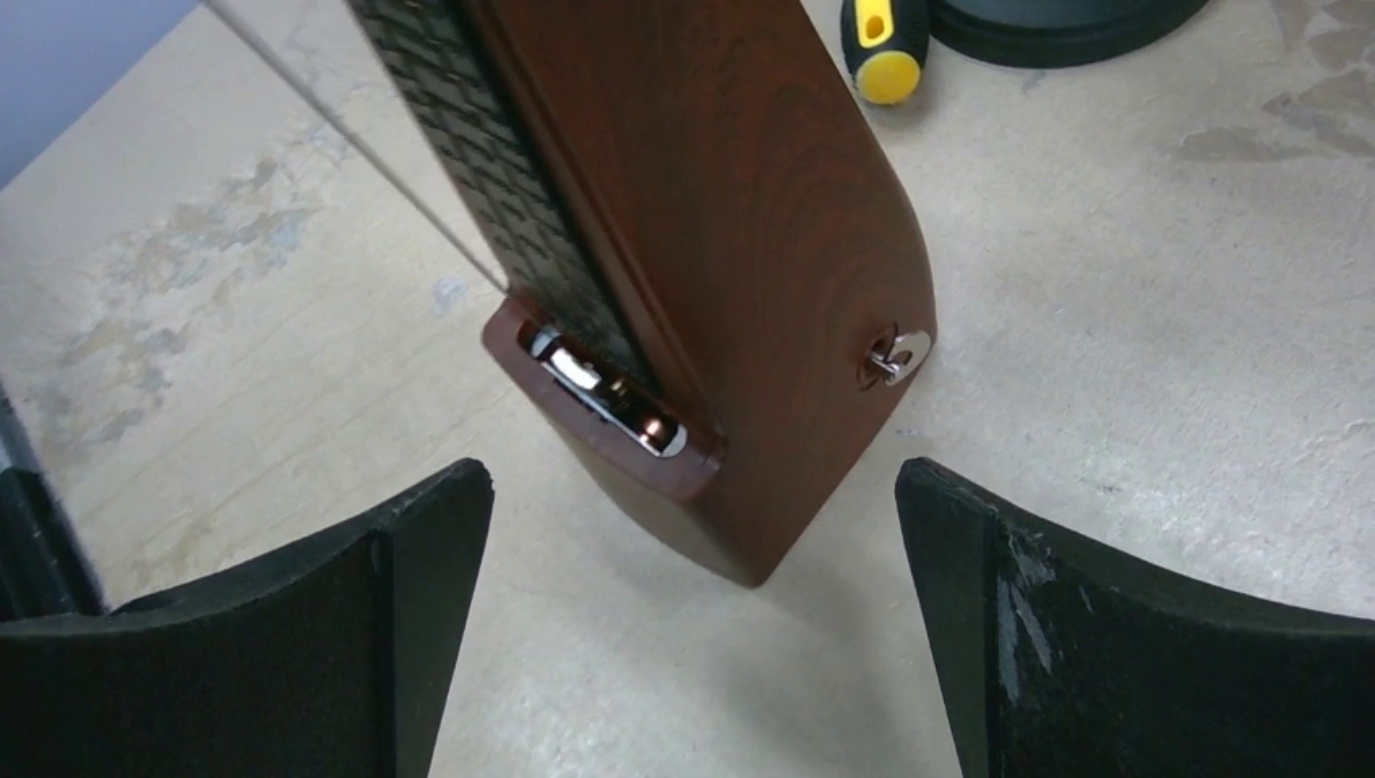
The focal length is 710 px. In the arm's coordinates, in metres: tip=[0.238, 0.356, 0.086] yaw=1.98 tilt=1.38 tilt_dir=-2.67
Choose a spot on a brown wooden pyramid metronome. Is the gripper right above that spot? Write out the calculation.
Brown wooden pyramid metronome: pixel (730, 211)
Going straight down, the gripper lands at: (705, 485)
Error right in the picture: about 0.020 m
Error up in the picture: about 0.033 m
Picture right, in the arm's axes = (cos(yaw), sin(yaw)) = (cos(1.98), sin(1.98)) = (-0.398, 0.917)
Picture up, in the arm's axes = (-sin(yaw), cos(yaw)) = (-0.917, -0.398)
Move = error right * picture right + error up * picture up = 0.020 * (-0.398, 0.917) + 0.033 * (-0.917, -0.398) = (-0.038, 0.005) m
Goal = tip + move = (0.238, 0.356) + (-0.038, 0.005) = (0.200, 0.361) m
Length of the move = sqrt((-0.038)^2 + 0.005^2) = 0.038 m
Lined up (within 0.02 m)? 0.038 >= 0.02, so no
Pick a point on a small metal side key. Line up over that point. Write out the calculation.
Small metal side key: pixel (892, 354)
Going straight down, the gripper lands at: (705, 485)
Error right in the picture: about 0.044 m
Error up in the picture: about 0.043 m
Picture right, in the arm's axes = (cos(yaw), sin(yaw)) = (cos(1.98), sin(1.98)) = (-0.398, 0.917)
Picture up, in the arm's axes = (-sin(yaw), cos(yaw)) = (-0.917, -0.398)
Move = error right * picture right + error up * picture up = 0.044 * (-0.398, 0.917) + 0.043 * (-0.917, -0.398) = (-0.057, 0.023) m
Goal = tip + move = (0.238, 0.356) + (-0.057, 0.023) = (0.181, 0.379) m
Length of the move = sqrt((-0.057)^2 + 0.023^2) = 0.061 m
Lined up to begin with (within 0.02 m)? 0.061 >= 0.02, so no
